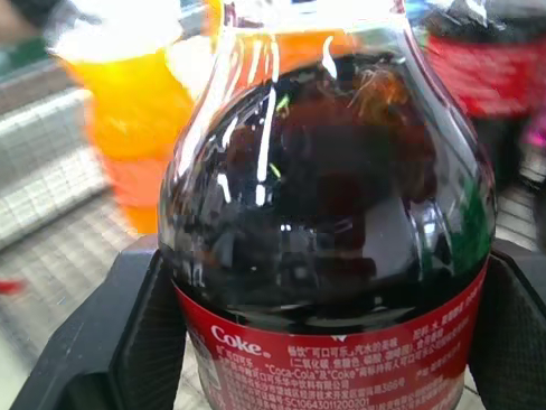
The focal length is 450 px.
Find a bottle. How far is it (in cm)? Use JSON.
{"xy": [333, 355], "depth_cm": 6.0}
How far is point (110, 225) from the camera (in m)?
0.293
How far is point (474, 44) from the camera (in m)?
0.191
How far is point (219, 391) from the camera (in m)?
0.074
